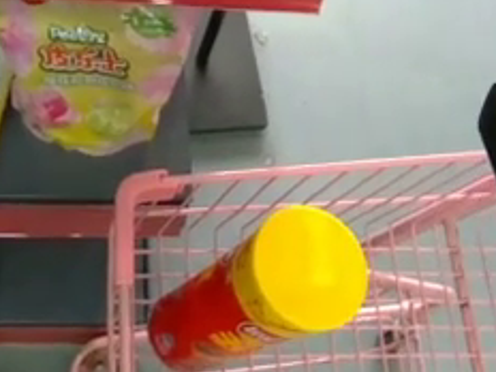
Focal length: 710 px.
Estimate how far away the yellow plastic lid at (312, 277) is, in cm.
37.2
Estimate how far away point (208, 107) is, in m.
1.291
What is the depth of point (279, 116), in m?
1.373
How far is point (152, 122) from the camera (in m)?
0.696
